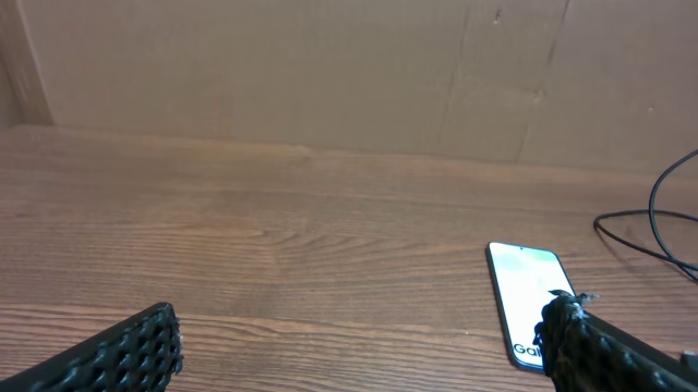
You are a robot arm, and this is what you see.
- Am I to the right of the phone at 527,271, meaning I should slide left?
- no
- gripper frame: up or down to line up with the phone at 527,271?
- down
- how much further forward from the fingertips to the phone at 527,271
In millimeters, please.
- 223 millimeters
